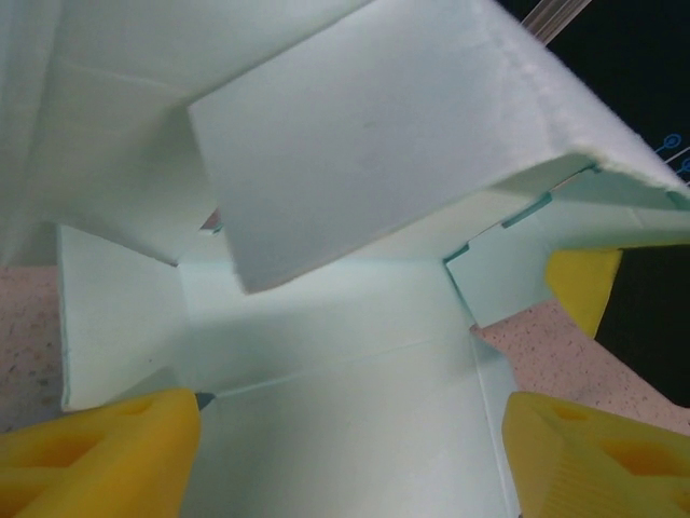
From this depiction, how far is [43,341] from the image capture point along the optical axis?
0.150m

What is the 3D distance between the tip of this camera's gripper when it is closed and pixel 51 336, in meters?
0.123

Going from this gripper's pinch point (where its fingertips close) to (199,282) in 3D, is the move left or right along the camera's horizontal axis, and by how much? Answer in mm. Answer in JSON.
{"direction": "left", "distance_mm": 49}

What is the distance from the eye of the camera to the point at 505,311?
20.4cm

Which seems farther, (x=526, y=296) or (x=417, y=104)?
(x=526, y=296)

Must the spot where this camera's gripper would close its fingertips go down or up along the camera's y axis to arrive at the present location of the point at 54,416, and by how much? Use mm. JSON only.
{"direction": "down", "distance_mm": 19}

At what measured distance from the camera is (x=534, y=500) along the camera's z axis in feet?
0.262

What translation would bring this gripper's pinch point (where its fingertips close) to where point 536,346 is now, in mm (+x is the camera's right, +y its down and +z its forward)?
(138, 30, 210)

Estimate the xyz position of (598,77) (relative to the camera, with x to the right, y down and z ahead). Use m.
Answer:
(0.353, -0.252, 0.577)

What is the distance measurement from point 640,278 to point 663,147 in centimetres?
50.3

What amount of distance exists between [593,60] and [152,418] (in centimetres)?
70.6

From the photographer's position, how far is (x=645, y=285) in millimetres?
144

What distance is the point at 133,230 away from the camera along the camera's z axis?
107mm

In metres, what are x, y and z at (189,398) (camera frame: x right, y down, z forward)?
(-0.033, 0.030, 0.089)

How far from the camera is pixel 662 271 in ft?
0.458

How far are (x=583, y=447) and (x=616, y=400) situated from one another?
31.9 cm

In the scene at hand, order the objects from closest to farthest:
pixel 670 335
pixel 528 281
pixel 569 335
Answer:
pixel 670 335 < pixel 528 281 < pixel 569 335

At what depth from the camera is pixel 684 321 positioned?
137 mm

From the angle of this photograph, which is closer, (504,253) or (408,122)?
(408,122)

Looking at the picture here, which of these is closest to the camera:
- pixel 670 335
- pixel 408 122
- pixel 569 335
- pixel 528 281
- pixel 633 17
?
pixel 408 122

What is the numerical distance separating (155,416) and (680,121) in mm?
649

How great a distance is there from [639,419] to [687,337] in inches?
9.67

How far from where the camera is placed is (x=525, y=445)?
0.083 metres

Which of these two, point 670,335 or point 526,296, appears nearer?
point 670,335

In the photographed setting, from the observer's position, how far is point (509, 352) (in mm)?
284

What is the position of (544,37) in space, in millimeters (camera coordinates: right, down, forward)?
(298, -330, 620)

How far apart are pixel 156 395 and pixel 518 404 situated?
0.074 m
